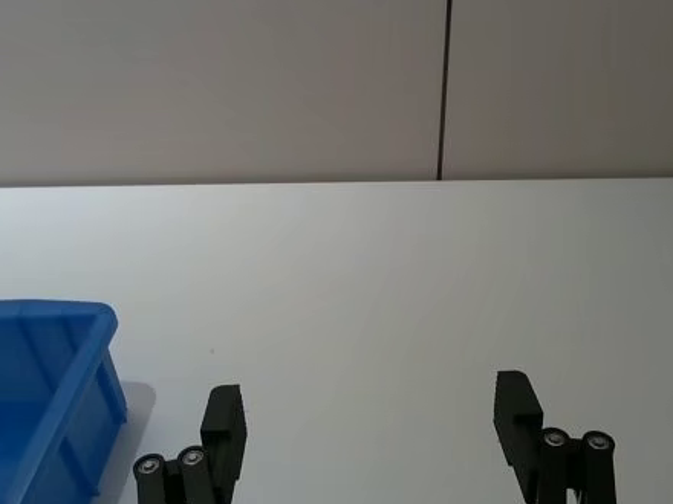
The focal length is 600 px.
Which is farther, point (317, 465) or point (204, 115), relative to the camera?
point (204, 115)

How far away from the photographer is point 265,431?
344mm

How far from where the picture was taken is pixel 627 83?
497mm

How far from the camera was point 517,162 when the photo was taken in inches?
21.60

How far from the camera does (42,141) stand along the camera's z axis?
56.2 centimetres

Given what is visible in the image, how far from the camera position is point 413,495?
12.13 inches

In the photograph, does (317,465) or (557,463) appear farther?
(317,465)

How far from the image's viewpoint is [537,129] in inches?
20.79

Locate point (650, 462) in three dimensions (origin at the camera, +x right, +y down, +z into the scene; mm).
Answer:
(167, 112, 315)

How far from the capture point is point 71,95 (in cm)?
53.3

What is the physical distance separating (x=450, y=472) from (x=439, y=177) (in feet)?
1.018

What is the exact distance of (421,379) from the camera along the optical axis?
369 millimetres

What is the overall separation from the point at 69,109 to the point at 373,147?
0.275m

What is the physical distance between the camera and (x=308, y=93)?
520 mm

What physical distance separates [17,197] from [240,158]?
21.2 cm

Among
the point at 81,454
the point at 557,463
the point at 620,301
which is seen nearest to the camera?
the point at 557,463

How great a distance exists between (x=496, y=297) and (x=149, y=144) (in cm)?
34.2

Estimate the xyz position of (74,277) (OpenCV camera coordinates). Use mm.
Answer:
(-201, 19, 466)

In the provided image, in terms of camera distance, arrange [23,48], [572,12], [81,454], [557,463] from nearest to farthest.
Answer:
[557,463] → [81,454] → [572,12] → [23,48]

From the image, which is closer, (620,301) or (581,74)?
(620,301)

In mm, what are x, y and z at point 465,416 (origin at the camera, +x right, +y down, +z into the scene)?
(74, 94, 345)

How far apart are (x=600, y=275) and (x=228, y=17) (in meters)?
0.352

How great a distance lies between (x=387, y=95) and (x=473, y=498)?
337 mm
